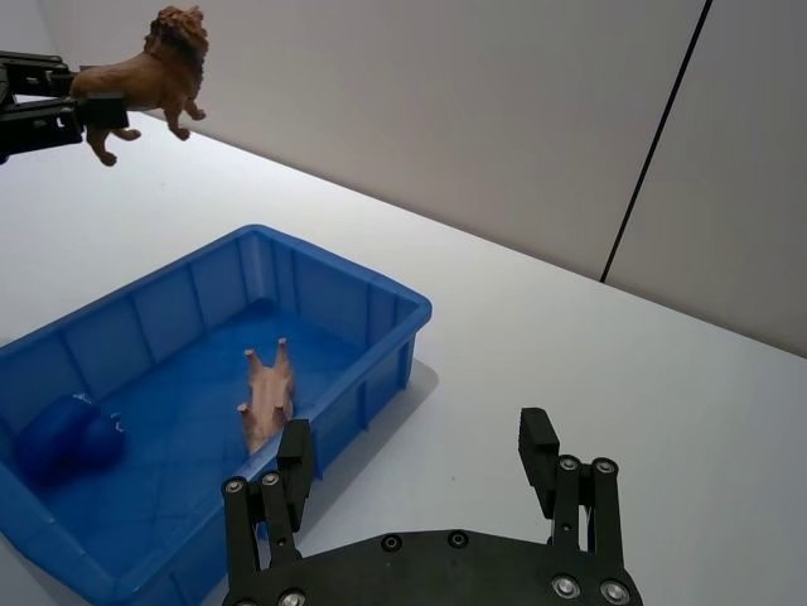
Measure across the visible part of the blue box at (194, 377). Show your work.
Real span ≈ 24.8 cm
Edges: (24, 553), (319, 249)
Apparent span = sqrt((319 - 24)^2 + (553 - 249)^2) = 424 px
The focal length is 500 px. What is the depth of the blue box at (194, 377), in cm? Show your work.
Distance = focal length * real span / apparent span = 500 * 24.8 / 424 = 29.2 cm
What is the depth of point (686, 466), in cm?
34.2
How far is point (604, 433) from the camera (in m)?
0.360
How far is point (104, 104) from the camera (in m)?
0.270
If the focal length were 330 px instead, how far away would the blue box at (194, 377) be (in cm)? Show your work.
Distance = focal length * real span / apparent span = 330 * 24.8 / 424 = 19.3 cm
